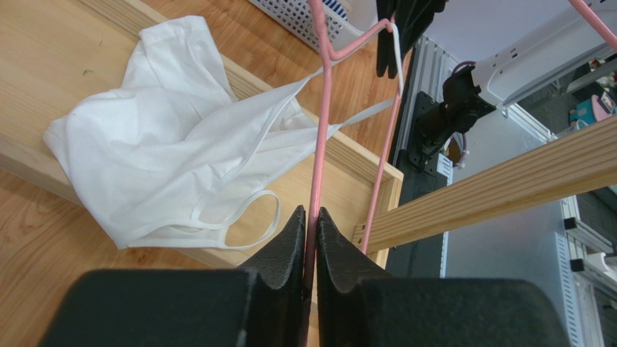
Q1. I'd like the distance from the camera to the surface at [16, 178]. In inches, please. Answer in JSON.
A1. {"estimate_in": 12.0}

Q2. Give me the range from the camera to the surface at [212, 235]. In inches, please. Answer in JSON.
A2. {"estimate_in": 12.8}

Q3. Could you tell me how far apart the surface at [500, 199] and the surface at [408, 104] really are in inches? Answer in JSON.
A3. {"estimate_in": 16.8}

